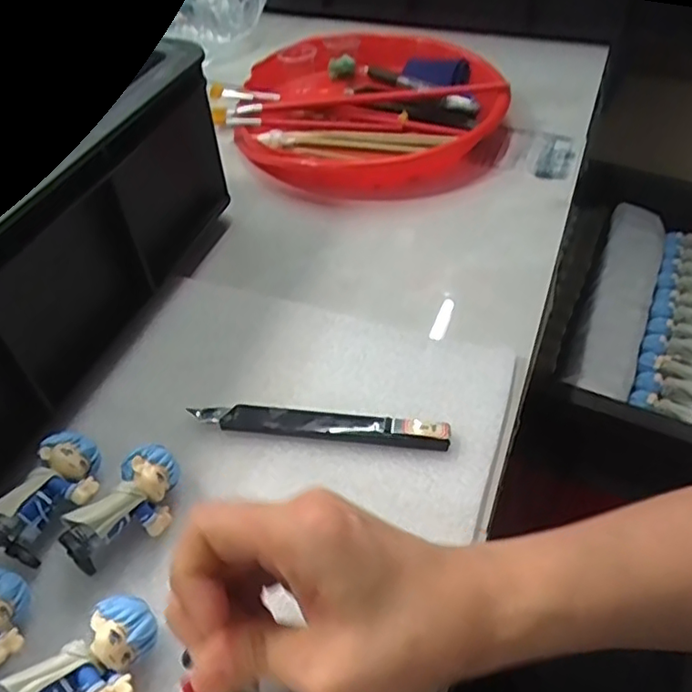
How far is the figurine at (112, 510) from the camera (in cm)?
29.2
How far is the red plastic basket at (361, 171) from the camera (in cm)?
57.0
